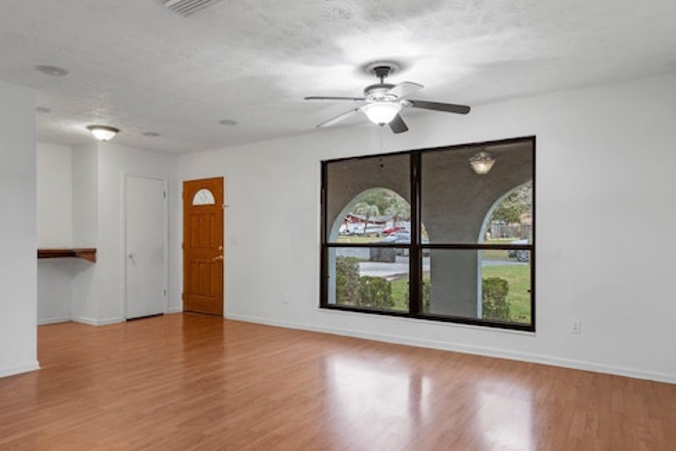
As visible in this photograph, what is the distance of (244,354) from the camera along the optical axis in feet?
15.1

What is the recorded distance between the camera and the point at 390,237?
5525 millimetres

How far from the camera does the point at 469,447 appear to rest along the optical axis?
8.49 feet

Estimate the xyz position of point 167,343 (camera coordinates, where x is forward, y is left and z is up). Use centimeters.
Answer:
(503, 194, -134)

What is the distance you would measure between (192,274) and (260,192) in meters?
1.88

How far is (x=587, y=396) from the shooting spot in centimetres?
347

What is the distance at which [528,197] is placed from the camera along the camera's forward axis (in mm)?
4611

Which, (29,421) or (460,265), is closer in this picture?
(29,421)

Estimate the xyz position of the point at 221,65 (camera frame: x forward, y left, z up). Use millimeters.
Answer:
(3625, 927, 1257)

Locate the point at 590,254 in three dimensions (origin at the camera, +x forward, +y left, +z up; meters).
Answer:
(4.18, -2.27, -0.27)

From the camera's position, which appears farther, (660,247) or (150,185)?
(150,185)

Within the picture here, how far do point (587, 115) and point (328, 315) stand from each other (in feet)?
11.5

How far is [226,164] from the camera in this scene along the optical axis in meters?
6.74

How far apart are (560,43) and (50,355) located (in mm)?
5293

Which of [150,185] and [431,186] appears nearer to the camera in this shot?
[431,186]

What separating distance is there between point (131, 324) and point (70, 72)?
3638 millimetres

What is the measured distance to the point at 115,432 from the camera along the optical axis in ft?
8.86

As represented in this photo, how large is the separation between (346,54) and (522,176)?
7.58ft

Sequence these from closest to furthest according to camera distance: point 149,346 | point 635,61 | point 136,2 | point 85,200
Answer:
point 136,2
point 635,61
point 149,346
point 85,200

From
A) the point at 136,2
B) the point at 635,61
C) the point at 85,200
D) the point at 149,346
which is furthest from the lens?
the point at 85,200

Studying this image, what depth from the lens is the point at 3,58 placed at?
340cm

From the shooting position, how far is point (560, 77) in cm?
396

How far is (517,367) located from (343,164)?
3048 millimetres
